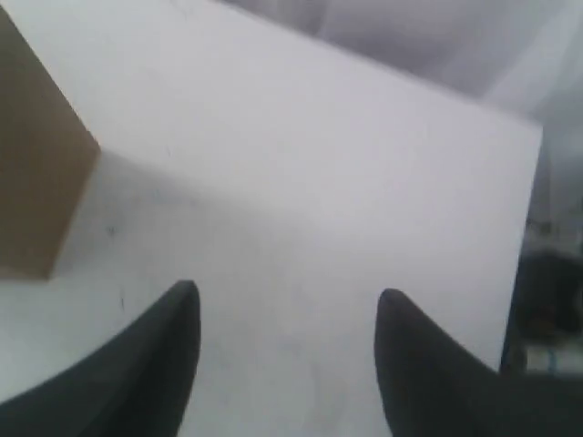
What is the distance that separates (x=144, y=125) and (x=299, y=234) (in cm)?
19.6

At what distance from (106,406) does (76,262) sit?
38.0cm

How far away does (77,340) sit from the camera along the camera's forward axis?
1.249 feet

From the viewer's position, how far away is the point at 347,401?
38.9 cm

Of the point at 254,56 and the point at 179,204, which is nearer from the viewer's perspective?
the point at 179,204

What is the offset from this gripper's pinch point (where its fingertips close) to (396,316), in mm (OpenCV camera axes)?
(24, -6, -20)

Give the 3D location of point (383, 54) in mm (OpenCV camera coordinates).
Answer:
(126, -197, 610)

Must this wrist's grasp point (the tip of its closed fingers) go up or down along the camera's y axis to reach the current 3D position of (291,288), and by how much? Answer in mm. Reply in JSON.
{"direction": "down", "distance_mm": 50}

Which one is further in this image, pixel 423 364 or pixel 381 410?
pixel 381 410

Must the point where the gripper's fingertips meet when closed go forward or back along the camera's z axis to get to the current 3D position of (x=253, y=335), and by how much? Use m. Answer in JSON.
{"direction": "forward", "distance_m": 0.279}

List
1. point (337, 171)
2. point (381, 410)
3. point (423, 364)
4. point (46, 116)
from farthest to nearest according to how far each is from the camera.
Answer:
point (337, 171) > point (381, 410) > point (46, 116) > point (423, 364)

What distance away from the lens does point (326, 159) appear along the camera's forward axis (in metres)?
0.48

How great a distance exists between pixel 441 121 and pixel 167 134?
303 mm

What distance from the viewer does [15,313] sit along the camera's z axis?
382 millimetres

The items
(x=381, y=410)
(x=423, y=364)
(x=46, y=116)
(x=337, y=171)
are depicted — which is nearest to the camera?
(x=423, y=364)

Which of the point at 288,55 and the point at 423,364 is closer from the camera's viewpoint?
the point at 423,364

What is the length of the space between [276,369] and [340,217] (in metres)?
0.16

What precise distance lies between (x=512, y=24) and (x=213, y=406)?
0.49 metres

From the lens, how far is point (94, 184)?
1.423ft

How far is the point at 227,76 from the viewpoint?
50.2cm

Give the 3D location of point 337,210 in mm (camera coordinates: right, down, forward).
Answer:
(47, 11, 454)

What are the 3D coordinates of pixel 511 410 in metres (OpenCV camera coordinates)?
(0.033, 0.032, 0.069)

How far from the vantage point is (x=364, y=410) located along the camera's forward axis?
0.39 m

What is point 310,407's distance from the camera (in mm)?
384

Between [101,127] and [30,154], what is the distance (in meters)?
0.16

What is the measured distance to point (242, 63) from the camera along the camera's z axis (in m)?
0.51

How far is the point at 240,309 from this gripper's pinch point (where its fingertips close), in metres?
0.30
